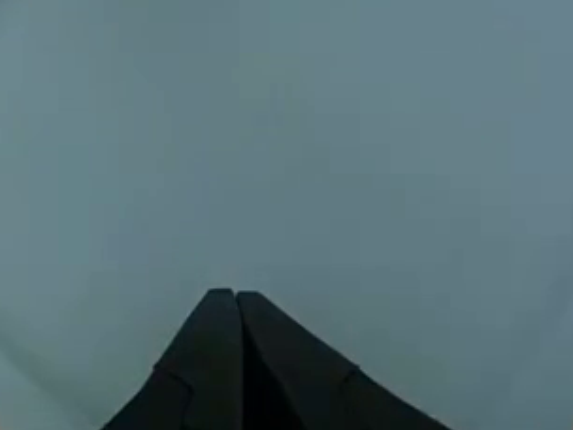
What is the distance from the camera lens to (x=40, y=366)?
18.2 centimetres

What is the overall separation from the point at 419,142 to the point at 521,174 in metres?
0.03

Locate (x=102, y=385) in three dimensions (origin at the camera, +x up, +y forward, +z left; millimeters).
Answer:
(-52, 179, 56)

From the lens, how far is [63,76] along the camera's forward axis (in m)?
0.21

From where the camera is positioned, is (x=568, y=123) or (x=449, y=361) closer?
(x=449, y=361)

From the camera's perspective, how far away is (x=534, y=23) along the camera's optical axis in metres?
0.21

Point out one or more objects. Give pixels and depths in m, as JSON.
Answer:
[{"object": "lid", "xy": [291, 119], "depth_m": 0.206}]

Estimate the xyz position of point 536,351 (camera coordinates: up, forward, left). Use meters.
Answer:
(-0.038, 0.180, -0.067)

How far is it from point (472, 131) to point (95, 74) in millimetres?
129

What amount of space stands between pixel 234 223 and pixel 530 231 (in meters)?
0.09

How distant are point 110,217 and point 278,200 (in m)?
0.06

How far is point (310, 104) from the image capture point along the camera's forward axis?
207 millimetres

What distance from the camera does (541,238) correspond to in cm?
19.1

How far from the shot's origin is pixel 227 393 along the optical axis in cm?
6.9

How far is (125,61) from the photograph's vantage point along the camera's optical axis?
0.21 m

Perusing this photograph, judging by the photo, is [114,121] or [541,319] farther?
[114,121]

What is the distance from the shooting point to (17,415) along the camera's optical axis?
0.576ft
